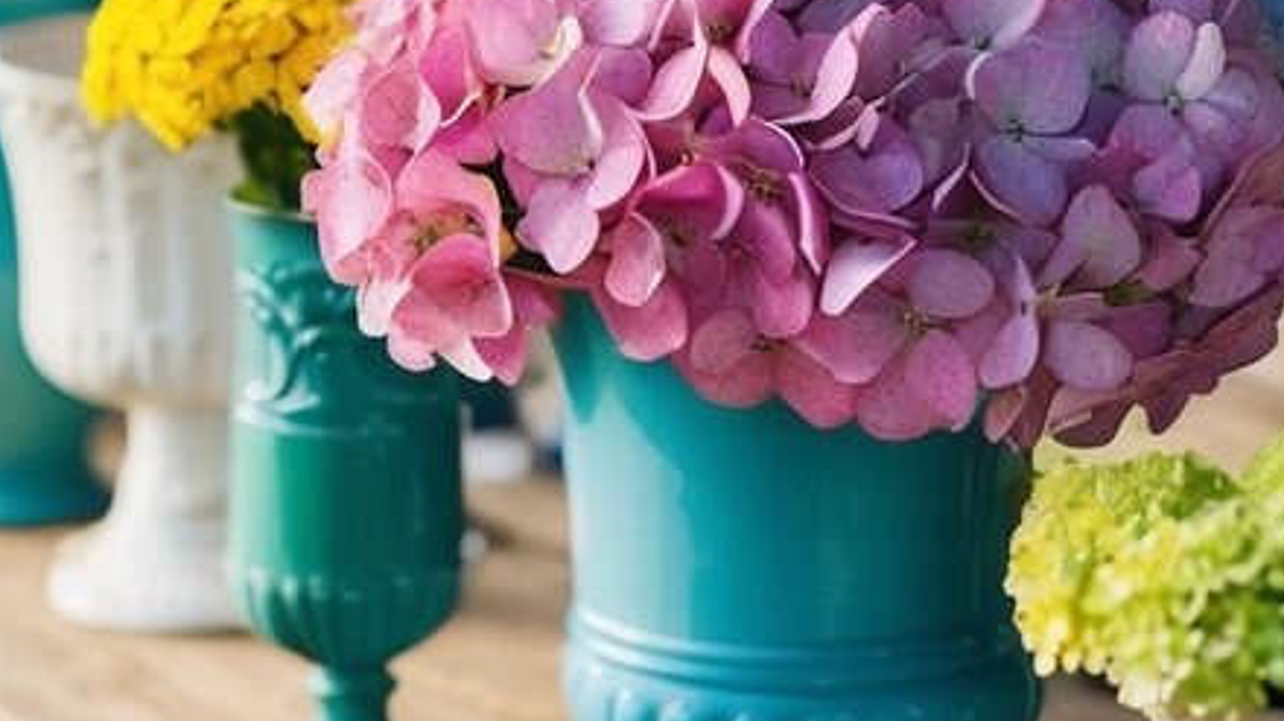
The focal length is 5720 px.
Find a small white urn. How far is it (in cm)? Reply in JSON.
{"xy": [124, 325], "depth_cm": 181.1}
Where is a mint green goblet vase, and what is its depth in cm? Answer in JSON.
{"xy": [334, 532], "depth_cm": 163.3}
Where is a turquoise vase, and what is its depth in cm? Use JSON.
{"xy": [792, 696], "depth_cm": 147.0}
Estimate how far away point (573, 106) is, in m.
1.391
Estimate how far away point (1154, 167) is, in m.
1.389
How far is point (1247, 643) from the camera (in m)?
1.313
